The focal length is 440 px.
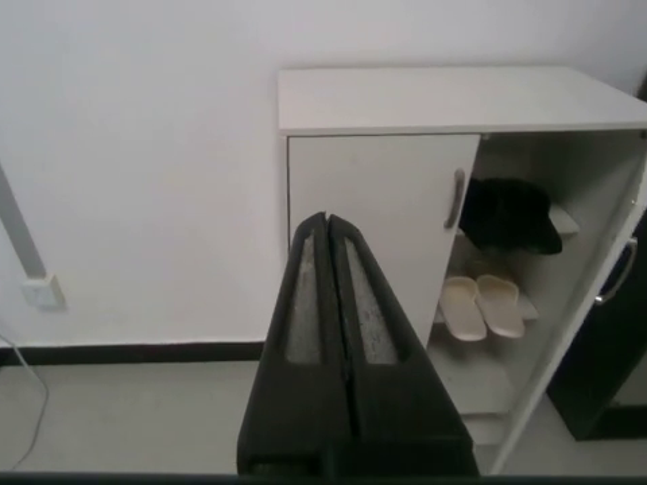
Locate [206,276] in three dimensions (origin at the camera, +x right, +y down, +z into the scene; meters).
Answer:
(-0.240, 0.070, 0.899)

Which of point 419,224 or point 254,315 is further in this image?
point 254,315

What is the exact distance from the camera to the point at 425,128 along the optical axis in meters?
0.49

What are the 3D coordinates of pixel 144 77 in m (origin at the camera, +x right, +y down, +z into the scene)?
(-0.273, -0.252, 0.664)

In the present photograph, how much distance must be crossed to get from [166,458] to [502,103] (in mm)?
850

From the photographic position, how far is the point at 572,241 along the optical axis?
695 millimetres

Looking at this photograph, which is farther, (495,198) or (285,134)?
(495,198)

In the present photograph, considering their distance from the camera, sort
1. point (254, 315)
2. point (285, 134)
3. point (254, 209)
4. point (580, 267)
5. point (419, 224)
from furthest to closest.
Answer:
point (254, 315) → point (254, 209) → point (580, 267) → point (419, 224) → point (285, 134)

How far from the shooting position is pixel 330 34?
657mm

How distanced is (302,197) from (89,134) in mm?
427

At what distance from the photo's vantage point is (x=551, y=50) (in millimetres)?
708

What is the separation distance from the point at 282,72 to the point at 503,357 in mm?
686

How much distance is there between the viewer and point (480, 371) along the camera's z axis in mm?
918

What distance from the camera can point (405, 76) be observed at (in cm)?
64.5

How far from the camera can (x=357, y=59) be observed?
2.237 feet

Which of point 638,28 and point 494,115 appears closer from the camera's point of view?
point 494,115

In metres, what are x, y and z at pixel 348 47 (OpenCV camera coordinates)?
(0.036, -0.290, 0.671)

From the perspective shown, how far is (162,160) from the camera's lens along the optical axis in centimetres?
74.4

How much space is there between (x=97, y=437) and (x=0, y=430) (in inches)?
8.43

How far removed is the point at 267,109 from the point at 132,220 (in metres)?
0.33

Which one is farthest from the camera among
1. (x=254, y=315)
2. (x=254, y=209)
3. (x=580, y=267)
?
(x=254, y=315)

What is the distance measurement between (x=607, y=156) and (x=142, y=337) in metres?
0.93

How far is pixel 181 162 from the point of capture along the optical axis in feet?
2.46
